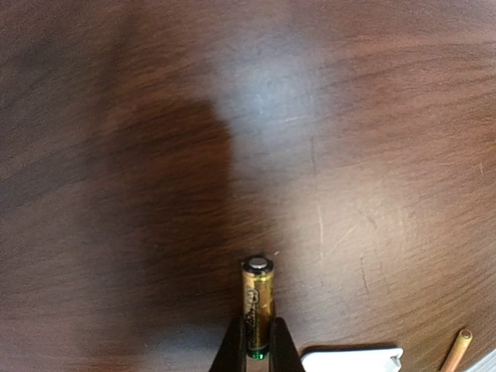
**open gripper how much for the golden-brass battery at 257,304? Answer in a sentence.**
The width of the golden-brass battery at 257,304 is 0.4 in.

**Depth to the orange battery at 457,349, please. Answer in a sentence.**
The camera sees the orange battery at 457,349 at a depth of 4.6 in.

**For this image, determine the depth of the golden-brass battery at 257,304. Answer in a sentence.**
In this image, the depth of the golden-brass battery at 257,304 is roughly 3.4 in.

